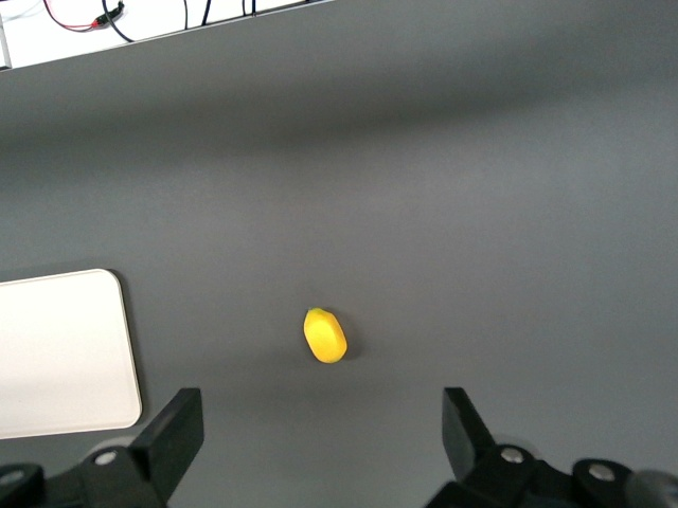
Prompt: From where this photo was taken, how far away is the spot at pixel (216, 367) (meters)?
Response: That's 0.625 meters.

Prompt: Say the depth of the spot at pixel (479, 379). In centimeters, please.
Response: 58.0 centimeters.

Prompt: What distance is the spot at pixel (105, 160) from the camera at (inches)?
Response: Roughly 24.5 inches from the viewpoint.

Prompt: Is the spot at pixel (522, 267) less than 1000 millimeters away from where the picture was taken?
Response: Yep.

